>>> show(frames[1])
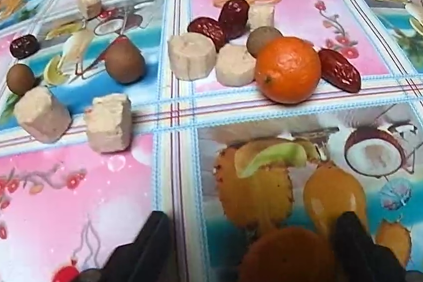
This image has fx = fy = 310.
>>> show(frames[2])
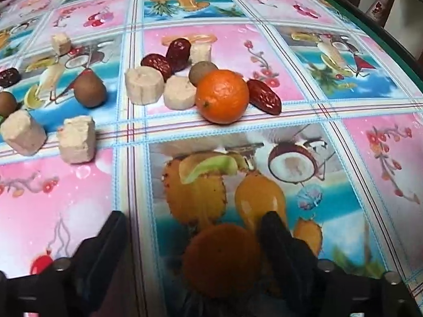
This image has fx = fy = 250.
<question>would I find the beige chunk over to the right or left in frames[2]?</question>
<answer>left</answer>
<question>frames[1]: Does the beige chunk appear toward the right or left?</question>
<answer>left</answer>
